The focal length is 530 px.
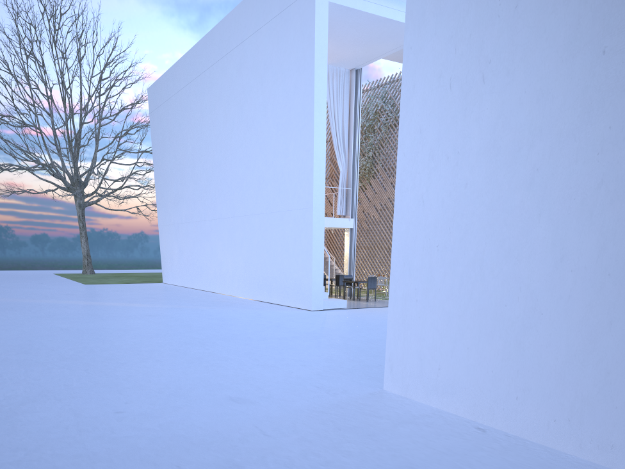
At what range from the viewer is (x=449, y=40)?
3007 mm

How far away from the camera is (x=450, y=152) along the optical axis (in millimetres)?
2933

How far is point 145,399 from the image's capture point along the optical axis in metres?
2.95

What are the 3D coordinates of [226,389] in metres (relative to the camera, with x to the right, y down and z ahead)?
(-0.54, 0.91, 3.19)

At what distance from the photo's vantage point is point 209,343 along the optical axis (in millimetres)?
4925

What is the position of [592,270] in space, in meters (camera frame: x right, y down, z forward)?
(1.11, 0.14, 2.19)

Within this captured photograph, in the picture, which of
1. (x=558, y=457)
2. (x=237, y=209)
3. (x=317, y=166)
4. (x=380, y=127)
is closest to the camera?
(x=558, y=457)

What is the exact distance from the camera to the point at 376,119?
12793 mm

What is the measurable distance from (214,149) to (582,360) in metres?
9.51

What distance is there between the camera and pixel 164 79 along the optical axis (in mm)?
13357

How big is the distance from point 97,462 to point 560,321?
2026 mm

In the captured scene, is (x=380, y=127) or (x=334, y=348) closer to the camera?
(x=334, y=348)

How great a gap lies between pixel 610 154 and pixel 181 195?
11.3 metres

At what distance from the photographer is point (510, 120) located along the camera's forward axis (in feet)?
8.66

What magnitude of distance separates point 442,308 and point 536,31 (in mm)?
1180

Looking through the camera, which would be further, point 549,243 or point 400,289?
point 400,289

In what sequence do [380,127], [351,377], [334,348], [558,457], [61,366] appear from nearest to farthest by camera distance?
[558,457]
[351,377]
[61,366]
[334,348]
[380,127]

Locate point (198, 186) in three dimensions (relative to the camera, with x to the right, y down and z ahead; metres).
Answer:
(-2.29, -0.89, 11.77)

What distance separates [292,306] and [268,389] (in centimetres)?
516

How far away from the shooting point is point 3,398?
2928 millimetres

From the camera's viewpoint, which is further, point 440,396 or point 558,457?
point 440,396

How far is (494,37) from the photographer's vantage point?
9.09 feet

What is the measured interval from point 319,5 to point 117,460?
7007mm
